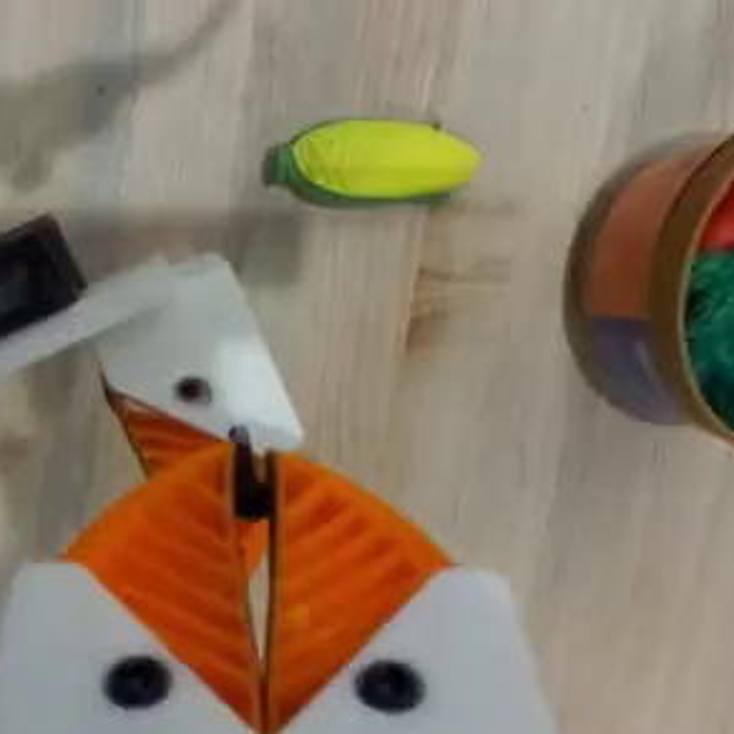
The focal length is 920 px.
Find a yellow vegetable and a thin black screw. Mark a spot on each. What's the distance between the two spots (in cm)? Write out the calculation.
Yellow vegetable: pixel (375, 164), depth ≈ 37.9 cm
Thin black screw: pixel (247, 478), depth ≈ 18.7 cm
Gap in the image plane ≈ 13.3 cm
Depth gap = 37.9 - 18.7 = 19.2 cm
Distance = √(gap in the image plane² + depth gap²) = √(13.3² + 19.2²) = 23.4 cm
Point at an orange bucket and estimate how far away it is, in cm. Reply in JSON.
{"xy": [627, 317], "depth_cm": 38.1}
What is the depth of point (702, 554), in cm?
48.5
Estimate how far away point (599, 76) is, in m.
0.420
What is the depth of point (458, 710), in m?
0.130
